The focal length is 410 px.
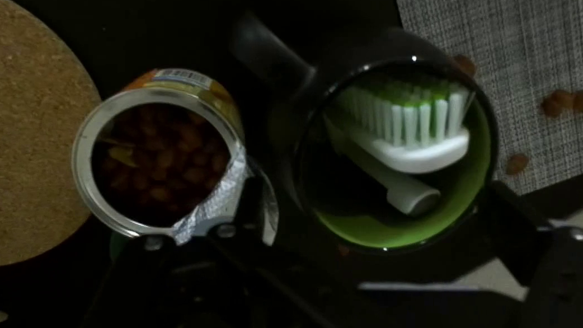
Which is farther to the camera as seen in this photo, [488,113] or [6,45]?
[6,45]

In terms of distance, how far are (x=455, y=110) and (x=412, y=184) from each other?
46mm

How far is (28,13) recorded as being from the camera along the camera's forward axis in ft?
0.740

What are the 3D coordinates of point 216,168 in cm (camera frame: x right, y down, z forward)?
(-4.3, 0.3, 23.4)

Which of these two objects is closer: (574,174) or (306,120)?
(306,120)

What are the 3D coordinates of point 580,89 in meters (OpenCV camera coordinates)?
(0.201, -0.052, 0.284)

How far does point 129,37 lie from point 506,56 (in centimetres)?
23.9

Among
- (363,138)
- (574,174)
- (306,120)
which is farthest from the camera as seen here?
(574,174)

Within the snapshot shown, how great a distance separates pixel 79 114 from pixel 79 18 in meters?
0.056

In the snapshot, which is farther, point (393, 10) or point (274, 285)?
point (393, 10)

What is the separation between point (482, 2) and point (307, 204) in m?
0.180

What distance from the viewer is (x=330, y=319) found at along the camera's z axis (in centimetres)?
7.6

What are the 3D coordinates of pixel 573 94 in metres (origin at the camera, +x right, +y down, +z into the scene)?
(0.195, -0.048, 0.283)

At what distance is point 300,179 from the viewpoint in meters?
0.175

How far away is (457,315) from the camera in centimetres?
8.8

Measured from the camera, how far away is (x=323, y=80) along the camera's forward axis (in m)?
0.162

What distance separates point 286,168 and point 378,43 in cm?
6.6

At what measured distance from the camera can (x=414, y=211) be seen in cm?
19.3

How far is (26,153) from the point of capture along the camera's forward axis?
25.3 cm

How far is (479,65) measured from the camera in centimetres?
26.9

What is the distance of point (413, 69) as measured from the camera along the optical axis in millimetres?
157

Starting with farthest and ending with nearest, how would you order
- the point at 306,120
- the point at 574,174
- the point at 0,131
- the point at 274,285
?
the point at 574,174 → the point at 0,131 → the point at 306,120 → the point at 274,285

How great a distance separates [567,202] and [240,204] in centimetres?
29.8
